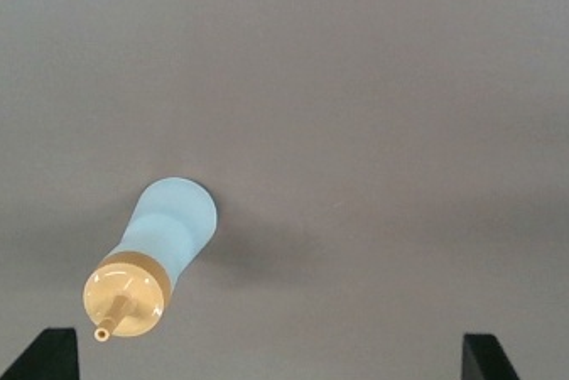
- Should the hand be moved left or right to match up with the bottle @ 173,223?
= left
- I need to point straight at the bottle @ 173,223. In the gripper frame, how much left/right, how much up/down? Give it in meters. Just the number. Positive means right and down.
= (-0.096, 0.065)
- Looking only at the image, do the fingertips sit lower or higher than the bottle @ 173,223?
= lower
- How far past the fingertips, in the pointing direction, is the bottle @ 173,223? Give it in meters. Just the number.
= 0.327
